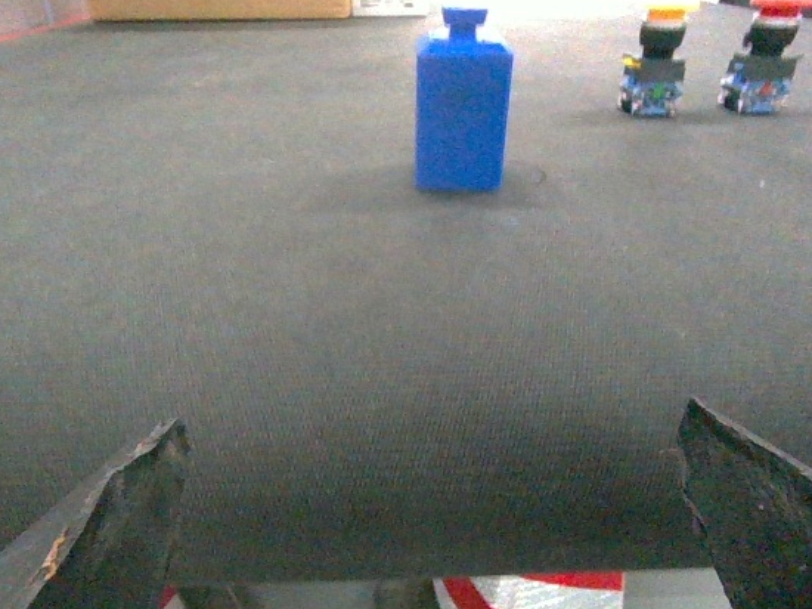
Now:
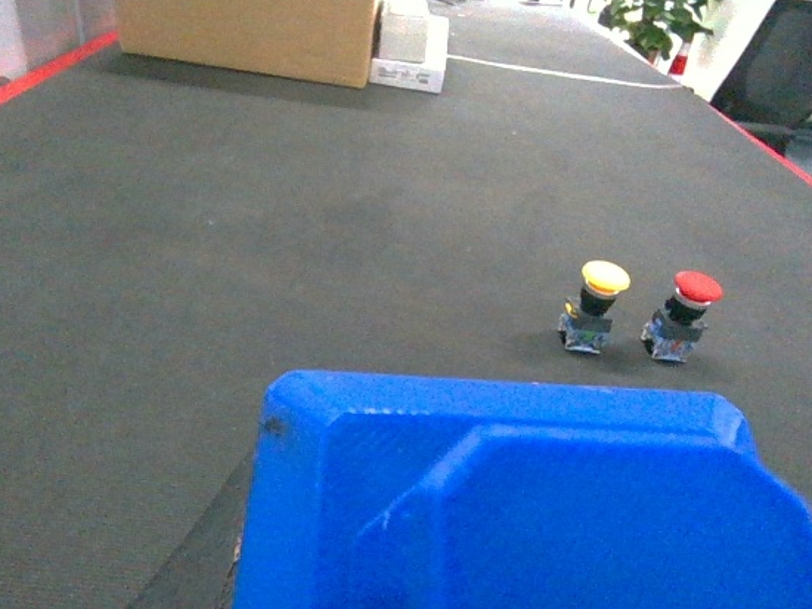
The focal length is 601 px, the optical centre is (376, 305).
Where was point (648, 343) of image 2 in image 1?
[730, 100]
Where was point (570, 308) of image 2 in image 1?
[630, 61]
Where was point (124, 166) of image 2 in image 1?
[99, 68]
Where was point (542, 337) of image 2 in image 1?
[602, 113]
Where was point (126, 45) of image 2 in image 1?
[96, 10]
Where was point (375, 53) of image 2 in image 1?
out of view
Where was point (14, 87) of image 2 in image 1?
out of view
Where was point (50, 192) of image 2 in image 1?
[17, 84]
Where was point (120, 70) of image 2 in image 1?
[92, 28]
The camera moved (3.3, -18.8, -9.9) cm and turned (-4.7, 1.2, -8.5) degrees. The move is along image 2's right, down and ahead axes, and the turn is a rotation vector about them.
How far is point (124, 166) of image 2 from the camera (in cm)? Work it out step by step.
Same point in image 1: (99, 68)
Lens distortion: small
Corrected for the turn = (99, 68) rotated by (4.7, -1.2, 8.5) degrees = (116, -35)
Parallax in y = -35 - 166 = -201 px
Pixels from centre = -35 - 305 = -340 px
Depth = (focal length · move down - pixels from centre · move ahead) / parallax = (601 · (-18.8) - (-340) · (-9.9)) / (-201) = (-11298.8 - 3366) / (-201) = -14664.8 / (-201) = 73.0 cm
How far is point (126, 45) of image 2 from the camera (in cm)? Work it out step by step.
Same point in image 1: (96, 10)
Lens distortion: small
Corrected for the turn = (96, 10) rotated by (4.7, -1.2, 8.5) degrees = (120, -99)
Parallax in y = -99 - 45 = -144 px
Pixels from centre = -99 - 305 = -404 px
Depth = (focal length · move down - pixels from centre · move ahead) / parallax = (601 · (-18.8) - (-404) · (-9.9)) / (-144) = (-11298.8 - 3999.6) / (-144) = -15298.4 / (-144) = 106.2 cm
